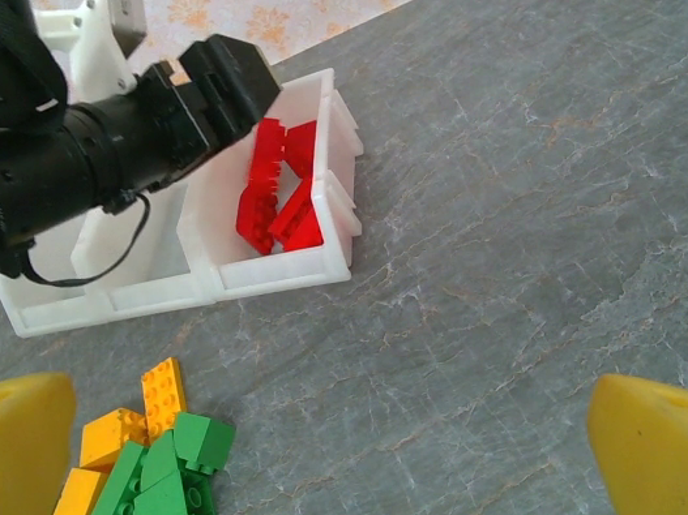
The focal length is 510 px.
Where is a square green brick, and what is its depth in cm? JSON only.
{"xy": [203, 438], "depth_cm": 34.4}
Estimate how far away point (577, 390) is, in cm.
29.0
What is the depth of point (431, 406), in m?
0.321
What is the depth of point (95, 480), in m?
0.363
